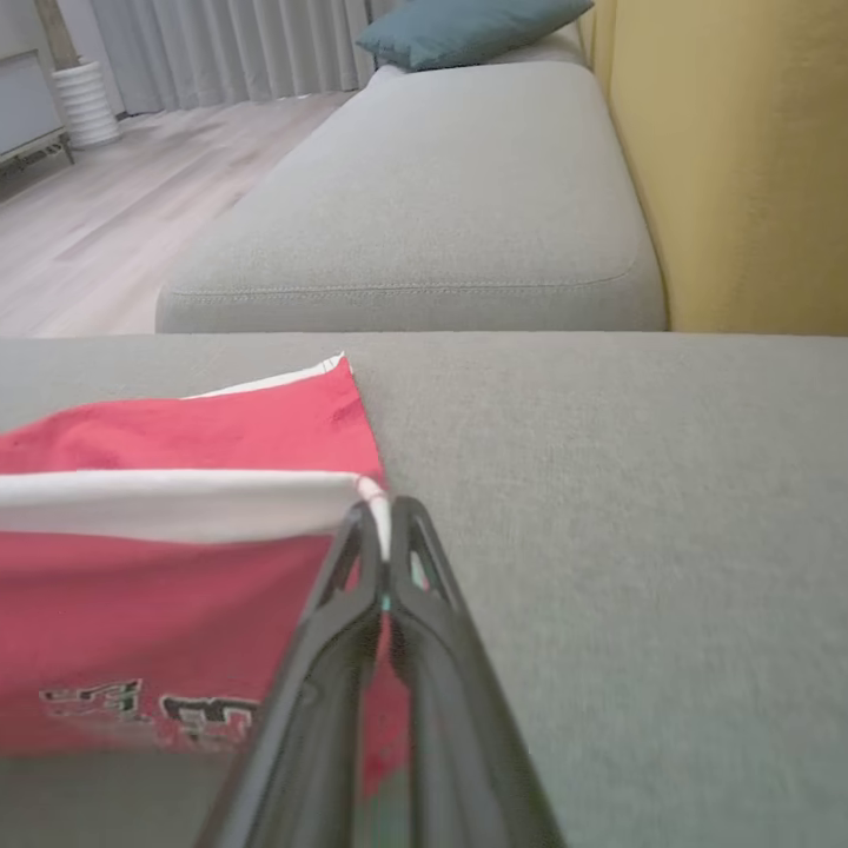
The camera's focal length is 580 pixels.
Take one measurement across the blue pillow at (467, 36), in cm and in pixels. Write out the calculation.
True size ≈ 52.1 cm
Opposite edges: (358, 36), (548, 36)
Apparent size = 548 - 358 = 190 px
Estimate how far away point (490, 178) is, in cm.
70.2
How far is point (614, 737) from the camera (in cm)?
19.6
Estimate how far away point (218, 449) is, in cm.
31.2
